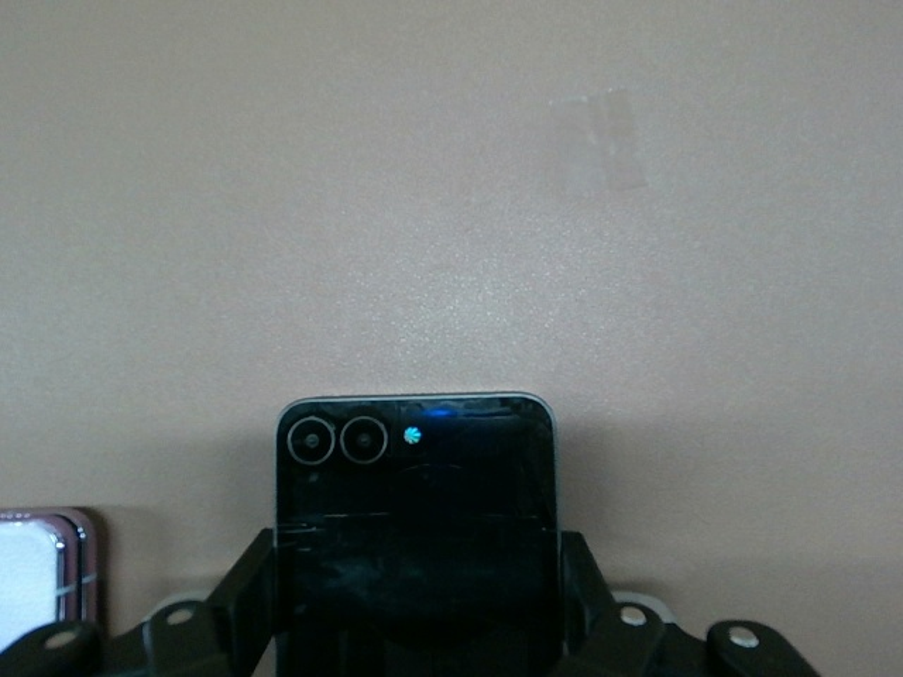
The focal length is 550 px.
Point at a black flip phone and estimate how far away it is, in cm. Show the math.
Pixel: (418, 549)
Edge pixels: (275, 538), (557, 534)
Size in pixels = sqrt((557 - 275)**2 + (538 - 534)**2) = 282 px
Physical size ~ 6.7 cm
Distance from the camera = focal length * physical size / size in pixels = 550 * 6.7 / 282 = 13.1 cm
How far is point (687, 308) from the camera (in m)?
0.151
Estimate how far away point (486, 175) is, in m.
0.155
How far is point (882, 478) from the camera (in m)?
0.146
